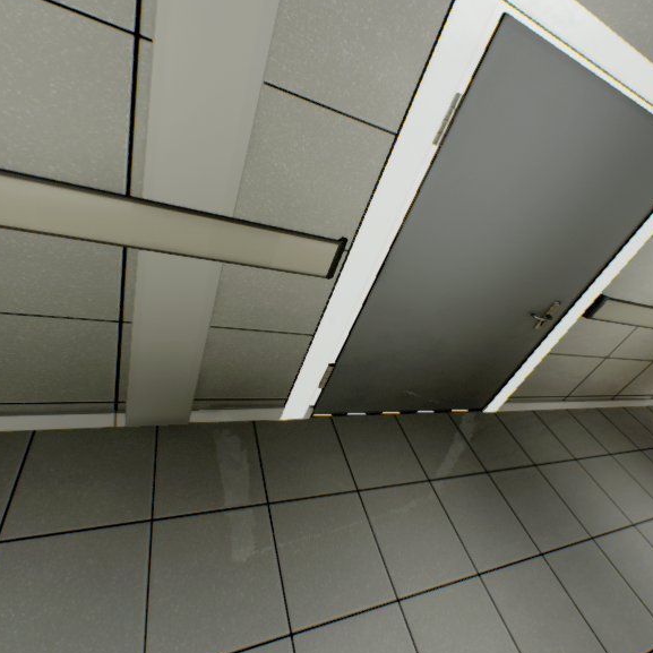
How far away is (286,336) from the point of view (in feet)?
5.91

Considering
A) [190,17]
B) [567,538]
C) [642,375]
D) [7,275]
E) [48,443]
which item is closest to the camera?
[190,17]

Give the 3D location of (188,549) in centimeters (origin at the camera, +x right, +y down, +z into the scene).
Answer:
(-56, 90, 151)

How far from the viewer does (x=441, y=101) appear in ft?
4.14

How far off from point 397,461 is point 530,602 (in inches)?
35.2

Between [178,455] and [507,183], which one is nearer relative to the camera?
[507,183]

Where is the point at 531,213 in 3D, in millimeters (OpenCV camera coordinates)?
(999, -553, 1728)

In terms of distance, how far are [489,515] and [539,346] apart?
1.18 meters

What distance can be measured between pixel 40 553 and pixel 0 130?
4.62ft

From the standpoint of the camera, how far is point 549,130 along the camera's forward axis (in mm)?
1466

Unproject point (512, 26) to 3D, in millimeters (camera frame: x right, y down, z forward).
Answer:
(624, -1008, 1172)

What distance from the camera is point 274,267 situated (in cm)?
147

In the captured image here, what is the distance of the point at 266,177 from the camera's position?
4.20 ft

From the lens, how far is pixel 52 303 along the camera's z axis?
1.34 m

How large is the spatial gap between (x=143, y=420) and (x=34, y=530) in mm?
558

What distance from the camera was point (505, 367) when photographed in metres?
2.59

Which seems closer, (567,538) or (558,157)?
(558,157)

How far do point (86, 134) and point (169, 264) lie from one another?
1.51ft

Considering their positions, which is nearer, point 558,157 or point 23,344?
point 23,344

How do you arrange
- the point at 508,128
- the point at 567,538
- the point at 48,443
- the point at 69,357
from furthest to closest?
1. the point at 567,538
2. the point at 48,443
3. the point at 69,357
4. the point at 508,128

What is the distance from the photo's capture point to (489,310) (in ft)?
6.95

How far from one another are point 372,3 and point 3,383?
6.31 feet

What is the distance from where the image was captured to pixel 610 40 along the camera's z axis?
1.29 meters
